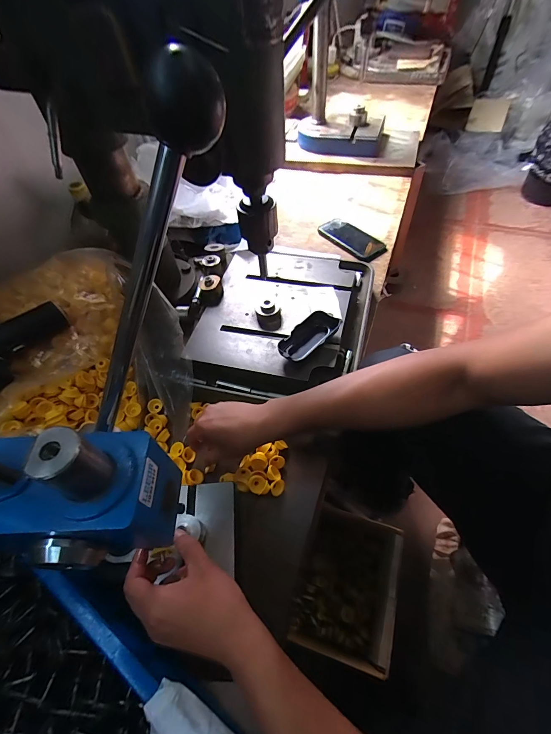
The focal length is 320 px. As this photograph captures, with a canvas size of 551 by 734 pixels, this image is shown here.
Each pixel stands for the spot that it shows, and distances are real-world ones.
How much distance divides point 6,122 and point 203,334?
452 millimetres

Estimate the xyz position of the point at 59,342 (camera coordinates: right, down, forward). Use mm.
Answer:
(-341, -34, 514)

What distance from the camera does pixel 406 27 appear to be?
1.549 meters

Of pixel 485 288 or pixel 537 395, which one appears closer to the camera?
pixel 537 395

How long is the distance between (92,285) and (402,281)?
43.48 inches

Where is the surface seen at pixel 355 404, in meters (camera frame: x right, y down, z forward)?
(0.095, 0.048, 0.378)

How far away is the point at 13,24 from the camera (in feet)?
1.135

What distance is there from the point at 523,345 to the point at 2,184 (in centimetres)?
83.1

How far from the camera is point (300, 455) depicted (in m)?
0.491

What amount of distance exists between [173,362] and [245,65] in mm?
382

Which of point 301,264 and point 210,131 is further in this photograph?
point 301,264

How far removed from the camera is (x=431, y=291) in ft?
4.261

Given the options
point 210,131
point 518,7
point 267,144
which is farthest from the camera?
point 518,7

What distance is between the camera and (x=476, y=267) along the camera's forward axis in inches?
54.04

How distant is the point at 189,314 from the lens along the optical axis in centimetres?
60.0

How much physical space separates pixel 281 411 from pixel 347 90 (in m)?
1.668

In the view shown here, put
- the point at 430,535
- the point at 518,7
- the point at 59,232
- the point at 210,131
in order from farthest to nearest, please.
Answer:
the point at 518,7 > the point at 430,535 > the point at 59,232 > the point at 210,131

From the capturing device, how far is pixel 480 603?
45.8 centimetres

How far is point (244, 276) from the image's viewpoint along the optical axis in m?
0.657

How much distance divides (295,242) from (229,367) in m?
0.461

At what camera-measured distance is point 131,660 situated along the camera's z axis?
0.254 m

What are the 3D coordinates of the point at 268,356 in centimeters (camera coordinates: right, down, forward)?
(-1.2, -1.2, 52.9)

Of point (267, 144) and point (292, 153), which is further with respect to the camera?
point (292, 153)
